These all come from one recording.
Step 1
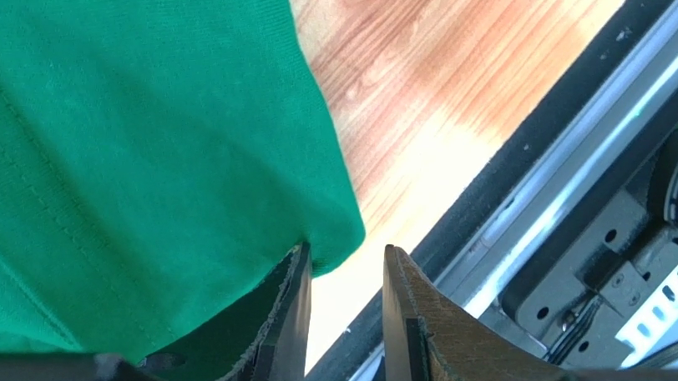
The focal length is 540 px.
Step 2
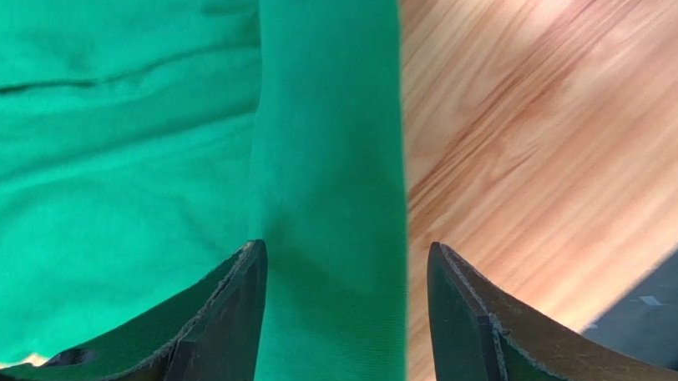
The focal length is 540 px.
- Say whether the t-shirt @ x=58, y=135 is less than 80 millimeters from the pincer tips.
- no
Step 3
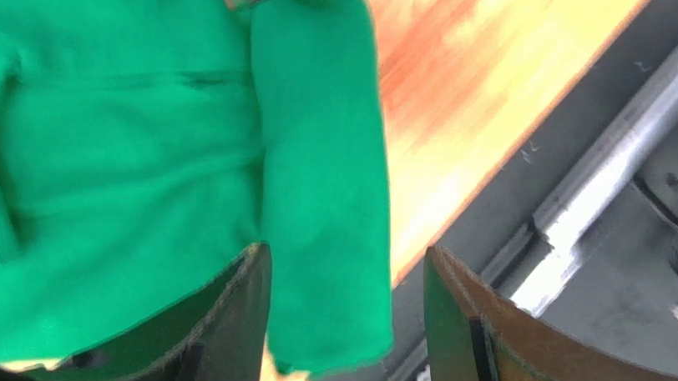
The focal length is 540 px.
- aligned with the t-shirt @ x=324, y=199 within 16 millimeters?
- no
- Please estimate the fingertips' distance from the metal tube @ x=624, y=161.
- around 170 millimeters
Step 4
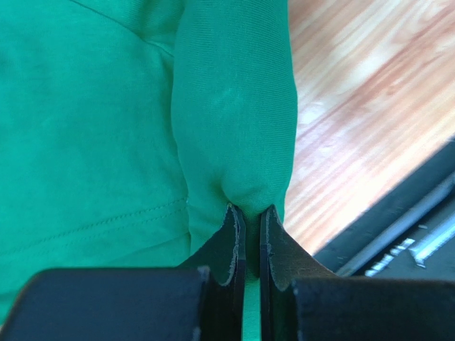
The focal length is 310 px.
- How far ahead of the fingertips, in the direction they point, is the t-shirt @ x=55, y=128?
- around 38 millimeters
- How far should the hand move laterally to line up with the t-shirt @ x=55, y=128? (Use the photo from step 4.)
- left 105 millimeters
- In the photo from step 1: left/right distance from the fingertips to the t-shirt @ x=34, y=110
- left 66 millimeters
